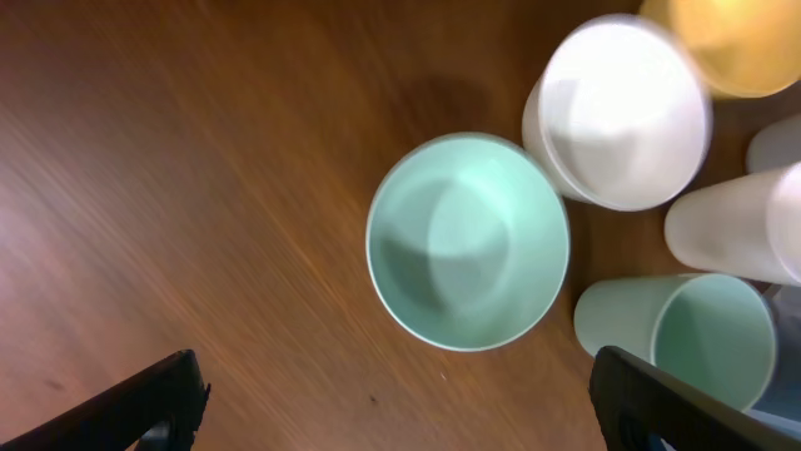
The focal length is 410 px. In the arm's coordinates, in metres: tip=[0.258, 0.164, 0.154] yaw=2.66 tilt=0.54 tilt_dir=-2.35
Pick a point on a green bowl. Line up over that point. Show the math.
Green bowl: at (468, 242)
Spot straight below the gripper: (354, 295)
Error right in the picture ≈ 0.075 m
Error up in the picture ≈ 0.034 m
Picture right, in the arm's axes = (cos(yaw), sin(yaw)) = (cos(2.66), sin(2.66)) = (-0.886, 0.463)
Picture up, in the arm's axes = (-sin(yaw), cos(yaw)) = (-0.463, -0.886)
Move = error right × picture right + error up × picture up = 0.075 × (-0.886, 0.463) + 0.034 × (-0.463, -0.886) = (-0.082, 0.005) m
Goal = tip + move = (0.258, 0.164) + (-0.082, 0.005) = (0.176, 0.169) m
Distance to move = √((-0.082)² + 0.005²) = 0.082 m
Lined up to begin with (within 0.02 m)? 0.082 ≥ 0.02, so no
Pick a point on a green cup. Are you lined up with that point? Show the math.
Green cup: at (688, 321)
Spot straight below the gripper: (354, 295)
Error right in the picture ≈ 0.196 m
Error up in the picture ≈ -0.012 m
Picture right, in the arm's axes = (cos(yaw), sin(yaw)) = (cos(2.66), sin(2.66)) = (-0.886, 0.463)
Picture up, in the arm's axes = (-sin(yaw), cos(yaw)) = (-0.463, -0.886)
Move = error right × picture right + error up × picture up = 0.196 × (-0.886, 0.463) + (-0.012) × (-0.463, -0.886) = (-0.168, 0.101) m
Goal = tip + move = (0.258, 0.164) + (-0.168, 0.101) = (0.090, 0.265) m
Distance to move = √((-0.168)² + 0.101²) = 0.196 m
Lined up (within 0.02 m)? 0.196 ≥ 0.02, so no
